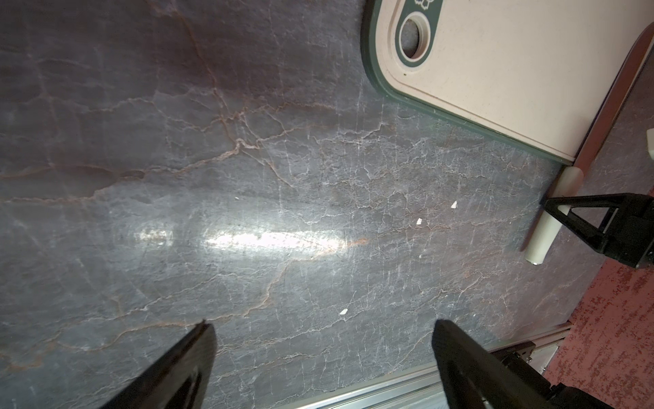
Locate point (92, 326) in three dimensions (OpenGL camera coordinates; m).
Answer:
(-0.148, -0.074, -0.145)

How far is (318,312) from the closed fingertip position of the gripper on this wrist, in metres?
0.135

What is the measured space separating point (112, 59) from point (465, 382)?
19.8 centimetres

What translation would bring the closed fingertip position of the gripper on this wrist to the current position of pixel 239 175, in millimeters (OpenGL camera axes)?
(-56, 68, -56)

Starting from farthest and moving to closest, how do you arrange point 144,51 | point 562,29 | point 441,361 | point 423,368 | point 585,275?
point 585,275 → point 423,368 → point 562,29 → point 144,51 → point 441,361

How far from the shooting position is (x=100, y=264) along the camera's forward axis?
0.446 ft

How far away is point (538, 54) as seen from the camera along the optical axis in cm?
21.3

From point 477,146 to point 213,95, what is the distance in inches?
9.55

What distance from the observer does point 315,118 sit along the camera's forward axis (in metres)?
0.158

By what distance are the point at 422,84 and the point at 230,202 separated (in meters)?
0.162

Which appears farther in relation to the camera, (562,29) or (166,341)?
(562,29)

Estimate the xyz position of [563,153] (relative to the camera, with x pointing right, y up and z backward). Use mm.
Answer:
(302, 58, -288)

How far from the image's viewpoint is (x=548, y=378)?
641 mm

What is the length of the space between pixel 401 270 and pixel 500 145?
0.548 feet

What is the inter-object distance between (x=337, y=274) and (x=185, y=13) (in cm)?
20.0

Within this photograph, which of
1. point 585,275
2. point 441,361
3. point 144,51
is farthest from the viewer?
point 585,275

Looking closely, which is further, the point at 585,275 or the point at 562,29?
the point at 585,275

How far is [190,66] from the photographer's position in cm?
12.3

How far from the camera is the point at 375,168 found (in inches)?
7.54

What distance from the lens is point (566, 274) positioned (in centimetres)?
47.1

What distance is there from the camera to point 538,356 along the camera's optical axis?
1.892ft

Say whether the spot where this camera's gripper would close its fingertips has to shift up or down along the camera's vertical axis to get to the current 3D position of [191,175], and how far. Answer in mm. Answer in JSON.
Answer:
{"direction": "up", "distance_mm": 66}

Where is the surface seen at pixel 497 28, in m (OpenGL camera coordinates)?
(0.139, 0.131, -0.183)

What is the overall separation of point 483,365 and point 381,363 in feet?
0.905

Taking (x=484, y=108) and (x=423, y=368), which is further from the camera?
(x=423, y=368)

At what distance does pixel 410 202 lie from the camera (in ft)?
0.729

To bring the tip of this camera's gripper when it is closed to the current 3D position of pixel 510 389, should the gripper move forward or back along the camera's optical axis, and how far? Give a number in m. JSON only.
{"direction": "back", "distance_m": 0.035}
